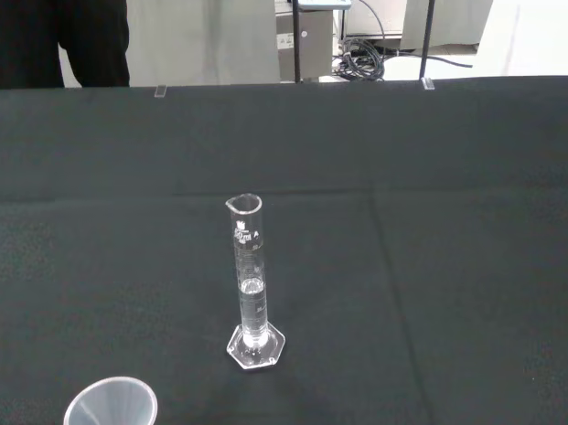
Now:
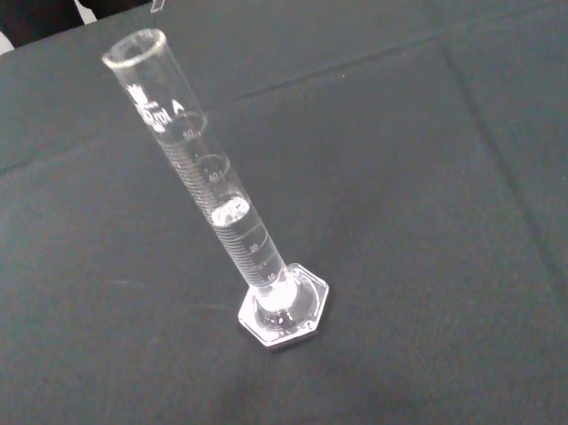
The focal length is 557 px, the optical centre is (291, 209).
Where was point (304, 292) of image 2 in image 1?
[270, 339]
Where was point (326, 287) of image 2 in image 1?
[284, 339]
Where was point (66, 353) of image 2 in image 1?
[100, 350]
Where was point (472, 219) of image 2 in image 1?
[373, 316]
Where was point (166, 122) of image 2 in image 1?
[248, 239]
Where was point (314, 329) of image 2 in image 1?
[274, 363]
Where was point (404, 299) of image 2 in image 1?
[329, 355]
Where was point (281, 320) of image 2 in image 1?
[253, 354]
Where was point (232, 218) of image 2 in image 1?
[253, 290]
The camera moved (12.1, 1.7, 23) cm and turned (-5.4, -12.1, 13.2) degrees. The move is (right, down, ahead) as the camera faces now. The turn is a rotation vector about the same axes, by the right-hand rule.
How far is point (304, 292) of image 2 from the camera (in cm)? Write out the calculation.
Match in image 1: (270, 339)
Lens distortion: small
With the camera's turn undone = (270, 339) rotated by (5.4, 12.1, -13.2) degrees = (412, 275)
Parallax in x = 412 - 304 = 108 px
Pixels from centre = 412 - 291 = 121 px
Depth = (focal length * move right - pixels from centre * move ahead) / parallax = (557 * 12.1 - 121 * 23) / 108 = (6739.7 - 2783) / 108 = 3956.7 / 108 = 36.6 cm
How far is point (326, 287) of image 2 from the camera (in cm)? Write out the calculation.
Match in image 1: (284, 339)
Lens distortion: small
With the camera's turn undone = (284, 339) rotated by (5.4, 12.1, -13.2) degrees = (426, 272)
Parallax in x = 426 - 326 = 100 px
Pixels from centre = 426 - 291 = 135 px
Depth = (focal length * move right - pixels from centre * move ahead) / parallax = (557 * 12.1 - 135 * 23) / 100 = (6739.7 - 3105) / 100 = 3634.7 / 100 = 36.3 cm
